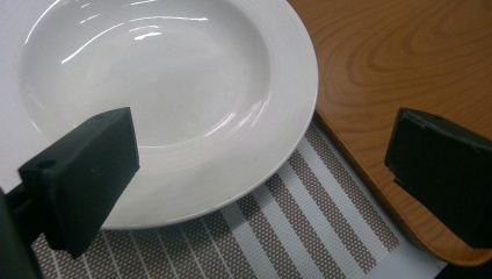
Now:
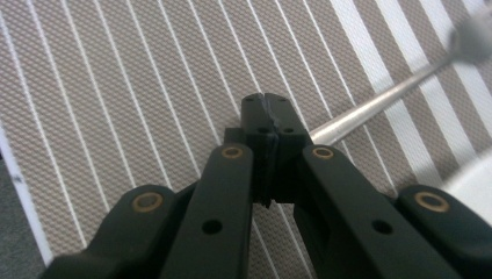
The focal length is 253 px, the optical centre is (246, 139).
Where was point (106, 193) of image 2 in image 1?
out of view
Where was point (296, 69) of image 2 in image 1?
out of view
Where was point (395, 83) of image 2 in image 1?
out of view
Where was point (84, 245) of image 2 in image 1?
out of view
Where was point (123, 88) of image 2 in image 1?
out of view
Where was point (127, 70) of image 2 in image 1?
out of view
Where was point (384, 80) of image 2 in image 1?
out of view
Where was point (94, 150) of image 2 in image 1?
out of view
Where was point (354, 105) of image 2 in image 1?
out of view
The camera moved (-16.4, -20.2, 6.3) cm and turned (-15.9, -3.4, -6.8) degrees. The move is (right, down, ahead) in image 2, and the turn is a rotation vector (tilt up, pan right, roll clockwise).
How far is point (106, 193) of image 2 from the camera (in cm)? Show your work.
Match in image 1: out of view, so can't triangulate
Depth ≈ 9.7 cm
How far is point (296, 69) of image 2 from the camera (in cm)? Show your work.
Match in image 1: out of view, so can't triangulate
Depth ≈ 11.2 cm
